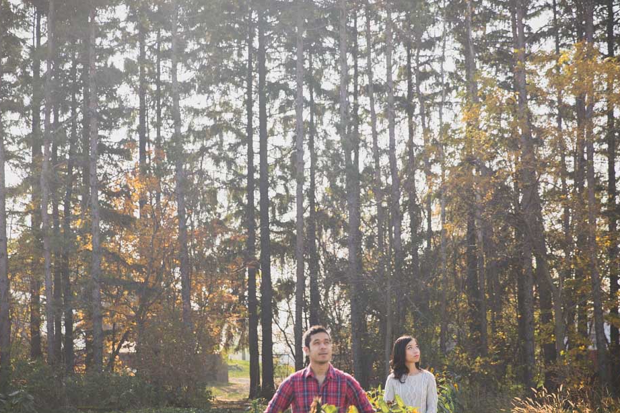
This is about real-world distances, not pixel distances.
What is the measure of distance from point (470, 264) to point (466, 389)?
6.68 metres

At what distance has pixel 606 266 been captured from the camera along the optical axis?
18835 millimetres

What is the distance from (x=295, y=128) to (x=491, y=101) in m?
11.0

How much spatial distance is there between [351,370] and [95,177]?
10.6 m

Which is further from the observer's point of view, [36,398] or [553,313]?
[553,313]

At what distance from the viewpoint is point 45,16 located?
995 inches

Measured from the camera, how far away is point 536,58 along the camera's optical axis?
1789 centimetres

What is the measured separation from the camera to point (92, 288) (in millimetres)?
22520

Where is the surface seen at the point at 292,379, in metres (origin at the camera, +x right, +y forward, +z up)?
(-0.12, 4.78, -1.17)

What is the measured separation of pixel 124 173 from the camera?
87.6 feet

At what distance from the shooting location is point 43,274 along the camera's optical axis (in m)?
25.4

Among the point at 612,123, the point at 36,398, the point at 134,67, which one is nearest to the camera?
the point at 36,398

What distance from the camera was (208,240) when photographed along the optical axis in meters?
26.2

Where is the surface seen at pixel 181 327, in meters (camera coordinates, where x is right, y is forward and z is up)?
(-3.33, 18.20, -3.13)

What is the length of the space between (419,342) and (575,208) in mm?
5486

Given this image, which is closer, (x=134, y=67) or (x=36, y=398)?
(x=36, y=398)

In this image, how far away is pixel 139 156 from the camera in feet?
94.2

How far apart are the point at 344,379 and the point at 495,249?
1832 centimetres

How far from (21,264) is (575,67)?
1922 centimetres

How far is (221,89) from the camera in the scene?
27634mm

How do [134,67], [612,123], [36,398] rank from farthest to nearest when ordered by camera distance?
[134,67]
[612,123]
[36,398]

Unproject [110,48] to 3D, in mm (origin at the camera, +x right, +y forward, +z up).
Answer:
(-7961, 28201, 6282)

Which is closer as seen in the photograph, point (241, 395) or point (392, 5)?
point (392, 5)
